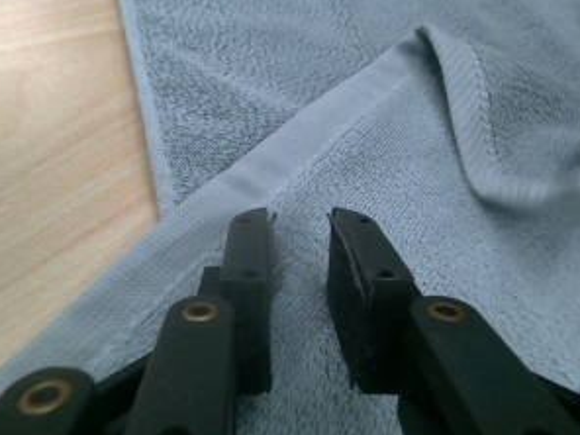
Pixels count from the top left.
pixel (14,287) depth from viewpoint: 0.10 m
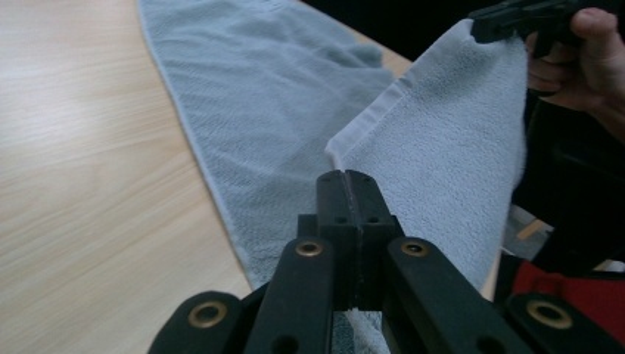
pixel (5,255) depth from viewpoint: 0.15 m
